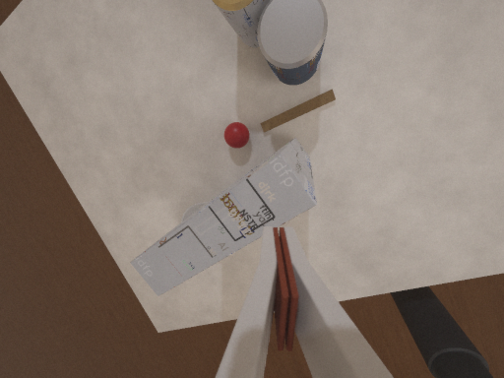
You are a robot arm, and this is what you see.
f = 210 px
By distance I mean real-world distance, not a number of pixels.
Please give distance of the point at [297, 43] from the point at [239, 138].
Around 0.15 m.
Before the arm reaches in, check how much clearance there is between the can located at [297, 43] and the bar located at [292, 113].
Around 0.03 m.
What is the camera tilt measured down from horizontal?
Around 69°.
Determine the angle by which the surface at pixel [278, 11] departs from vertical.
Around 90°.
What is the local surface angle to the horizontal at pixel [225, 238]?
Around 0°.
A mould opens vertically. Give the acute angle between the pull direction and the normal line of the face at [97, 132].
Around 0°.
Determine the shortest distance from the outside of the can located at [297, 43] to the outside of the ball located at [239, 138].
Around 0.09 m.
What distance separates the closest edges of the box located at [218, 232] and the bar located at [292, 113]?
Around 0.03 m.
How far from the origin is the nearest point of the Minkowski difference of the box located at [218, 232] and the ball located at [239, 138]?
Around 0.04 m.
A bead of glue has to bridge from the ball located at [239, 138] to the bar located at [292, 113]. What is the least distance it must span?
Around 0.02 m.
